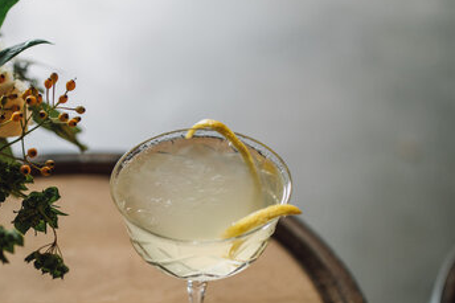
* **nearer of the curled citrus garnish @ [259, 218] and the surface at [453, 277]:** the curled citrus garnish @ [259, 218]
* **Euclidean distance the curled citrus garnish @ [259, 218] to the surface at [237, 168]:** 0.069m
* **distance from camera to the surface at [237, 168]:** 0.589m
